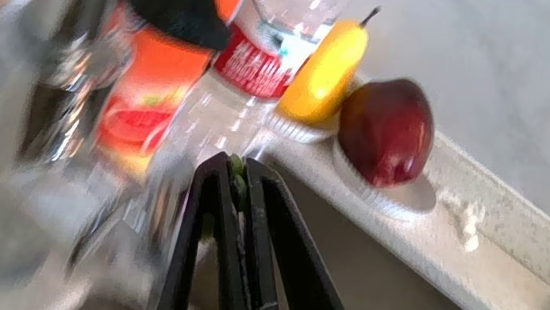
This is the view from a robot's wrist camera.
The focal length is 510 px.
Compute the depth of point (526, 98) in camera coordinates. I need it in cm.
54.6 cm
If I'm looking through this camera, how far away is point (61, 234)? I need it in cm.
19.3 cm
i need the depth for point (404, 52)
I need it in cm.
56.0 cm
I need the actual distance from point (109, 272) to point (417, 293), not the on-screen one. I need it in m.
0.366 m
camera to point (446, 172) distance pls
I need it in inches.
22.8 in
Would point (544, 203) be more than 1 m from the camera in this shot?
no
